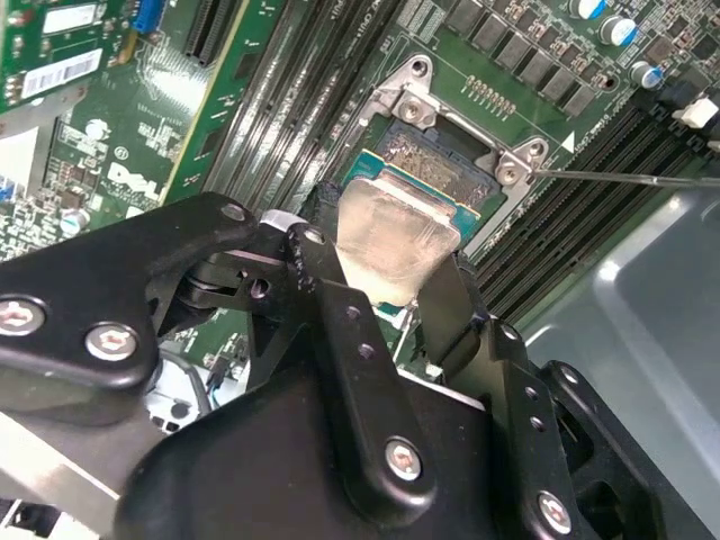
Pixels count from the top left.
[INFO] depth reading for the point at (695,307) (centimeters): 16
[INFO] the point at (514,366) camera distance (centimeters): 10
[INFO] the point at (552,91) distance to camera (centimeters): 16
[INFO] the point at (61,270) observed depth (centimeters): 7
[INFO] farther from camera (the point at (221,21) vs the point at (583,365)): point at (583,365)
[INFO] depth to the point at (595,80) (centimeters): 16
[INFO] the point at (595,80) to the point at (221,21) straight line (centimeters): 13
